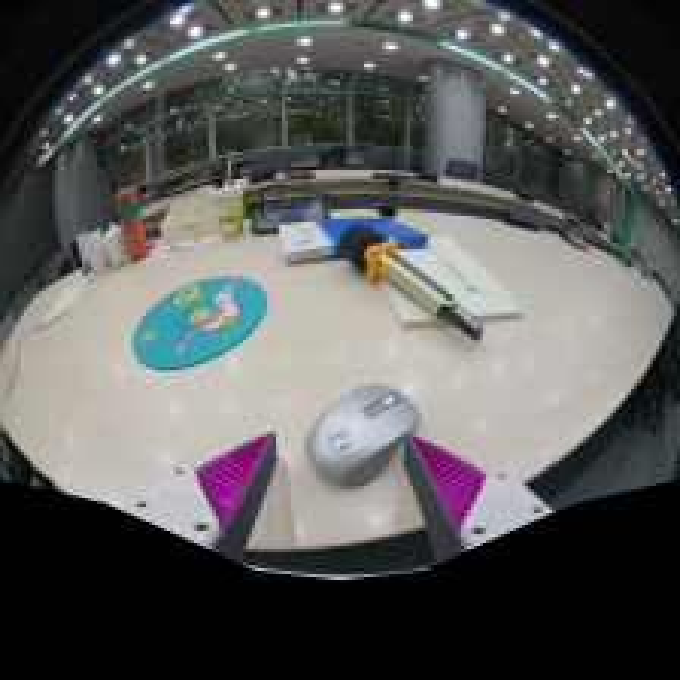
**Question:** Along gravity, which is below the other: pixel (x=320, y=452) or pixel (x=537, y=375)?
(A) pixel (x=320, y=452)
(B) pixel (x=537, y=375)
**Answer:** (B) pixel (x=537, y=375)

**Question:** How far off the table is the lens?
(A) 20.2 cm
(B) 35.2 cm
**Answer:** (A) 20.2 cm

